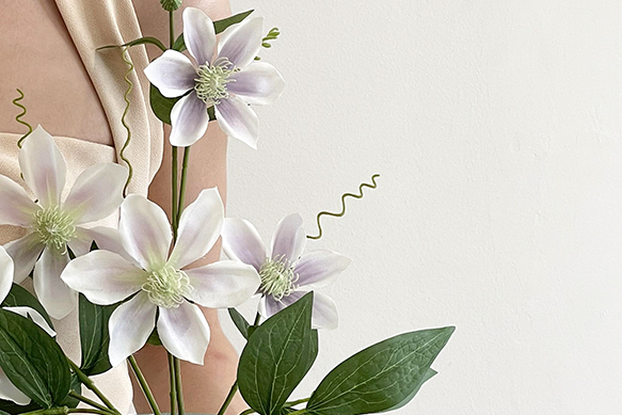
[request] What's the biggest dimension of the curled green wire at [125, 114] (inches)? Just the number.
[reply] 3.9
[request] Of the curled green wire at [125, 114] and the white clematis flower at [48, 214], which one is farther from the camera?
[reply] curled green wire
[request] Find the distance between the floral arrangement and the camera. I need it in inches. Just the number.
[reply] 32.0
